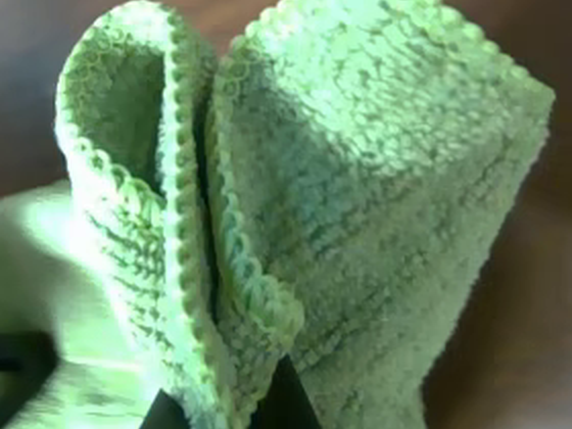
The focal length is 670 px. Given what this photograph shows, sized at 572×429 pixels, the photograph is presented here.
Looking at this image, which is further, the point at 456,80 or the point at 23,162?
the point at 23,162

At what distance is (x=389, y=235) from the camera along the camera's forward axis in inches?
4.34

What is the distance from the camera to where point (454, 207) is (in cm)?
10.9

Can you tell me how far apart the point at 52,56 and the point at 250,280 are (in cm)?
21.5

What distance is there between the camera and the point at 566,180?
156 millimetres

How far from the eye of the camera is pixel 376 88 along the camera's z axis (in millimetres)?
109

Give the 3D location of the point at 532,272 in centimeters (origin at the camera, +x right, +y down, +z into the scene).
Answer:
(5.6, 1.3, 16.0)

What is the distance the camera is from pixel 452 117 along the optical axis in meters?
0.107

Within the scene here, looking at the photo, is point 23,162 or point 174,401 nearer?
point 174,401

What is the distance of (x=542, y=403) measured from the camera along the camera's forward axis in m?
0.159

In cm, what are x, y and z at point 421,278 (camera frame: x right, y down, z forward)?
(2.2, 1.0, 11.2)

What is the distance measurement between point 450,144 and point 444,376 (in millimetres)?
83

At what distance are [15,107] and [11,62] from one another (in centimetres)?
2.2

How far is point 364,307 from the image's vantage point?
11.2 centimetres

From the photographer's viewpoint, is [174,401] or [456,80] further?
[456,80]

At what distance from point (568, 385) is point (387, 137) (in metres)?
0.083

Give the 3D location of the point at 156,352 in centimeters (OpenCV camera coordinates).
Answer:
(-1.7, 1.7, 8.4)

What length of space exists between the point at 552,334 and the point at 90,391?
0.153 m

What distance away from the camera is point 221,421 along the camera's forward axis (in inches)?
2.88

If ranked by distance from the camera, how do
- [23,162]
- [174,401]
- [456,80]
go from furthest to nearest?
[23,162] → [456,80] → [174,401]

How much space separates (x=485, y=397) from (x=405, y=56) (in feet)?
0.310

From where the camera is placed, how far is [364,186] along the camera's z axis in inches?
4.32

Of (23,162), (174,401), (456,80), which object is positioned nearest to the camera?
(174,401)
